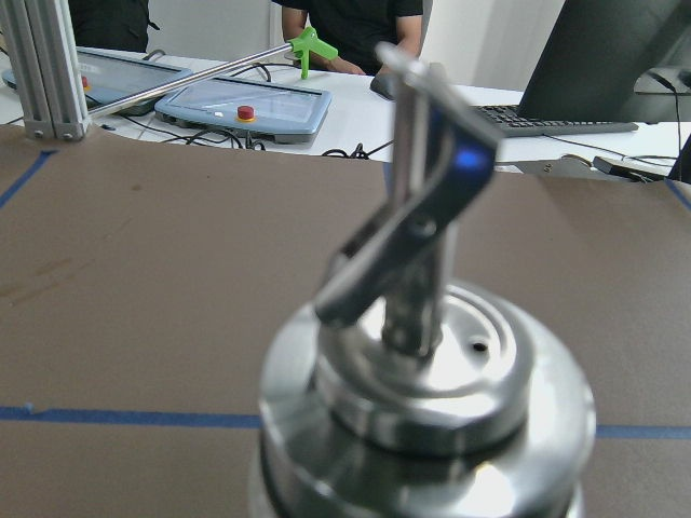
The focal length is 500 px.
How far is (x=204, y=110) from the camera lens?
0.900m

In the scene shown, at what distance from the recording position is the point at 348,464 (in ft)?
0.492

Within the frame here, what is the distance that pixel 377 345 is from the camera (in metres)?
0.163

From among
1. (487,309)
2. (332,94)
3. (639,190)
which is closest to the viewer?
(487,309)

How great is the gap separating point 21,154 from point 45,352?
0.319m

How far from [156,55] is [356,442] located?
3.956ft

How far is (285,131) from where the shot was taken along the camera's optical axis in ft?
2.852

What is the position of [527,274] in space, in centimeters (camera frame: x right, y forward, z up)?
(18.0, 49.7, -1.7)

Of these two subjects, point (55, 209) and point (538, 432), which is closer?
point (538, 432)

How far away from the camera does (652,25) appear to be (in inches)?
27.31

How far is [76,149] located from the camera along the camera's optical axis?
58.5 centimetres

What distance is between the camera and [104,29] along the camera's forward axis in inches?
50.05

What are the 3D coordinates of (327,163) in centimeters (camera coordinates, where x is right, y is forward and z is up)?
(-2.4, 63.8, 12.0)

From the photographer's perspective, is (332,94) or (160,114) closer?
(160,114)

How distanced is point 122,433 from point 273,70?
103.6cm

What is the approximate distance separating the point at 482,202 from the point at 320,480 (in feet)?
1.658

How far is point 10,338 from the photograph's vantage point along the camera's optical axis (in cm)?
35.9

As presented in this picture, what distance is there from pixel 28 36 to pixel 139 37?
2.988 feet

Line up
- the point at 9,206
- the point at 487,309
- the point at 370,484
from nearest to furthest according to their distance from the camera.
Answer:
the point at 370,484 → the point at 487,309 → the point at 9,206

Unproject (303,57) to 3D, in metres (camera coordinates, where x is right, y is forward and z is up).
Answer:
(-0.098, 1.141, 0.457)

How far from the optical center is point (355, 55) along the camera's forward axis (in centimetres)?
176.4

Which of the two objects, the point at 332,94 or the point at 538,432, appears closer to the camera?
the point at 538,432

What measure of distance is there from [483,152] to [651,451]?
1.089 feet
